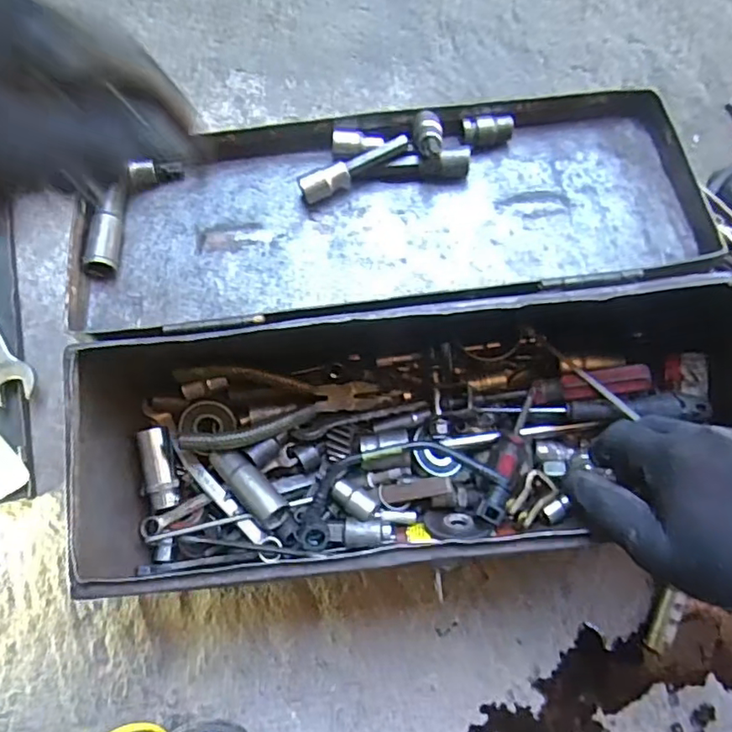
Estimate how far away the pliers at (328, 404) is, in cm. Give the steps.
Opposite edges: (178, 444), (397, 396)
Actual size across the line of sight: about 17.6 cm
Apparent size = sqrt((397 - 178)^2 + (444 - 396)^2) = 224 px
Focal length: about 580 px
Distance from the camera = focal length * actual size / apparent size = 580 * 17.6 / 224 = 45.6 cm
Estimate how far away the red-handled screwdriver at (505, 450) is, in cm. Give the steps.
Opposite edges: (532, 388), (486, 523)
Actual size across the line of sight: about 11.2 cm
Apparent size = sqrt((532 - 486)^2 + (523 - 388)^2) = 143 px
Distance from the camera = focal length * actual size / apparent size = 580 * 11.2 / 143 = 45.4 cm
